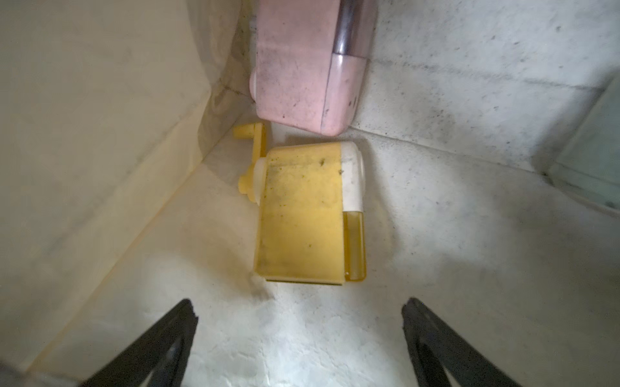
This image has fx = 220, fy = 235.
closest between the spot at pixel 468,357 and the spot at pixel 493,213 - the spot at pixel 468,357
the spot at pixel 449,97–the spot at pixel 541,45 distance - 0.049 meters
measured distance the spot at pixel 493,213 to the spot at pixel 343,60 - 0.138 meters
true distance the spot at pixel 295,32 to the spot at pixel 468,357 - 0.166 meters
